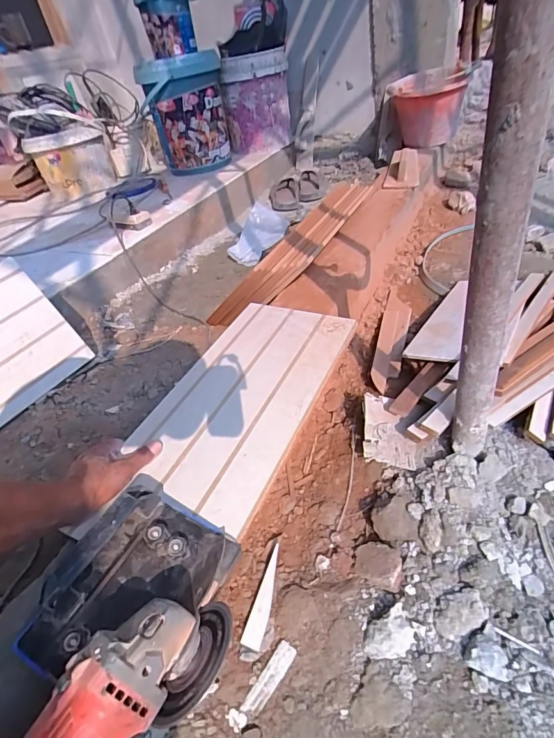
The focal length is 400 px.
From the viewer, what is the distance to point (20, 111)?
159.9cm

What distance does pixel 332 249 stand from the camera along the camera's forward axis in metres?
0.955

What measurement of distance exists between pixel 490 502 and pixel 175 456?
0.416 metres

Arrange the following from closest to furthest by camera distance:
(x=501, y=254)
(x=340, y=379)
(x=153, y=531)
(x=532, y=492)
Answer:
1. (x=501, y=254)
2. (x=153, y=531)
3. (x=532, y=492)
4. (x=340, y=379)

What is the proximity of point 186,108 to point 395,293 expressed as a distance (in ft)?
3.832

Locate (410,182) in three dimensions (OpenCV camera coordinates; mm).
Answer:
(399, -558, 1208)

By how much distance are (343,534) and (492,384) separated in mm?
268

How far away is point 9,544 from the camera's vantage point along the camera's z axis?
14.30 inches

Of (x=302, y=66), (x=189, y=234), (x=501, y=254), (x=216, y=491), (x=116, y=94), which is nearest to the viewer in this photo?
(x=501, y=254)

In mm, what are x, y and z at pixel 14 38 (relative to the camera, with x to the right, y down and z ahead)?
(-1268, -1599, 1951)

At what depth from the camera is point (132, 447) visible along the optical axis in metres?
0.555

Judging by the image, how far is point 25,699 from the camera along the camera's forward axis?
36.3 cm

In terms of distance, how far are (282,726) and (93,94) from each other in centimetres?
237.1

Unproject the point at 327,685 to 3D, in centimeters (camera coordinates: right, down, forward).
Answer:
(5.3, 33.2, 42.3)

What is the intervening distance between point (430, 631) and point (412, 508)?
5.14 inches

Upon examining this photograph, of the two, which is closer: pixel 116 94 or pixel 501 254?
pixel 501 254

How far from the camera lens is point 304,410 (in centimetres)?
57.0

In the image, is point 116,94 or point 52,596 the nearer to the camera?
point 52,596

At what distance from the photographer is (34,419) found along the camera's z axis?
794mm

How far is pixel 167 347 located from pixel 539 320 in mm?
758

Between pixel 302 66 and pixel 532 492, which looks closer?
pixel 532 492

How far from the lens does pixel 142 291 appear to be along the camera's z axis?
3.852 ft

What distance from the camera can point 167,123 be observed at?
5.282 ft
